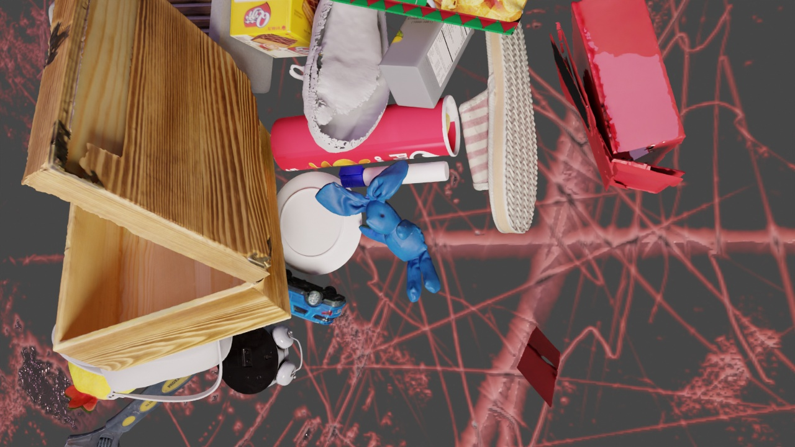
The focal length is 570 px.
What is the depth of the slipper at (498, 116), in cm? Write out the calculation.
Edges: (487, 31), (510, 232)
True span across the view ≈ 21.9 cm
Apparent span = √((510 - 487)² + (232 - 31)²) = 202 px
Depth = focal length × true span / apparent span = 570 × 21.9 / 202 = 61.8 cm
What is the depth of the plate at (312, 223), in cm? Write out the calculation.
Edges: (319, 171), (319, 274)
True span across the view ≈ 13.4 cm
Apparent span = 274 - 171 = 103 px
Depth = focal length × true span / apparent span = 570 × 13.4 / 103 = 74.2 cm
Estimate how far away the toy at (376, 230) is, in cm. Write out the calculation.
Edges: (374, 177), (414, 302)
True span across the view ≈ 15.4 cm
Apparent span = √((414 - 374)² + (302 - 177)²) = 131 px
Depth = focal length × true span / apparent span = 570 × 15.4 / 131 = 67.0 cm
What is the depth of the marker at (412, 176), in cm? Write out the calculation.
Edges: (339, 177), (449, 170)
True span across the view ≈ 13.4 cm
Apparent span = √((449 - 339)² + (177 - 170)²) = 110 px
Depth = focal length × true span / apparent span = 570 × 13.4 / 110 = 69.4 cm
